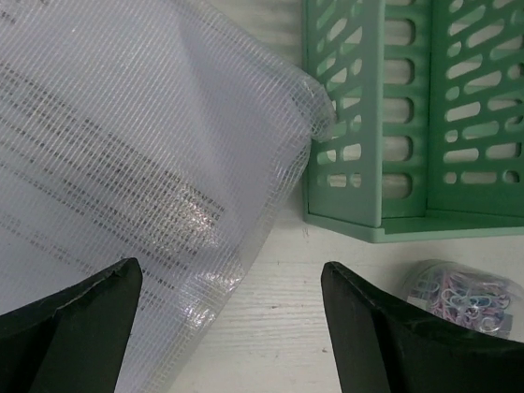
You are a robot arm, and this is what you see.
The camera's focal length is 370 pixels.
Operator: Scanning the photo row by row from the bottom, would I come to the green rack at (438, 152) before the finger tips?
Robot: No.
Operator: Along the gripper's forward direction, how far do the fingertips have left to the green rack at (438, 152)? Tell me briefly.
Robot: Approximately 0.099 m.
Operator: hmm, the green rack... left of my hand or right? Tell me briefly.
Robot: Going by the photo, right.
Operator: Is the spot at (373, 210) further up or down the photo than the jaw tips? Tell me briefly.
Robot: In the photo, the spot at (373, 210) appears further up.
